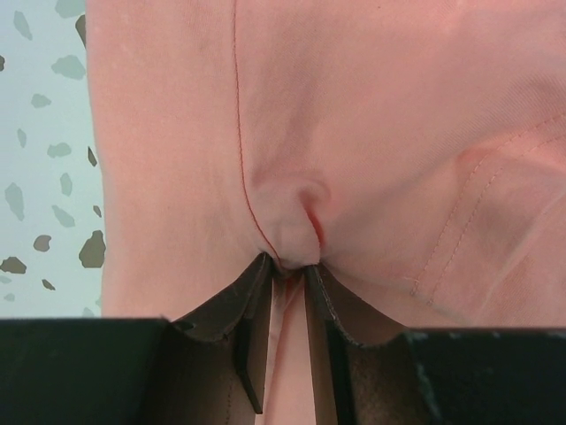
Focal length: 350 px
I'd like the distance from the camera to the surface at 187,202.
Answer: 156mm.
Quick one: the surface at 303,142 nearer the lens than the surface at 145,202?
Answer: Yes.
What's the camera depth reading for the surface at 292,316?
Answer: 156mm.
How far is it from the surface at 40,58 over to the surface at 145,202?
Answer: 79mm.
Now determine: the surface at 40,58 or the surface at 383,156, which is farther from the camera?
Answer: The surface at 40,58.
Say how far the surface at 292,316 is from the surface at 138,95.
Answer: 118mm.
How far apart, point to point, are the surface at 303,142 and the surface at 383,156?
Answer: 31mm.
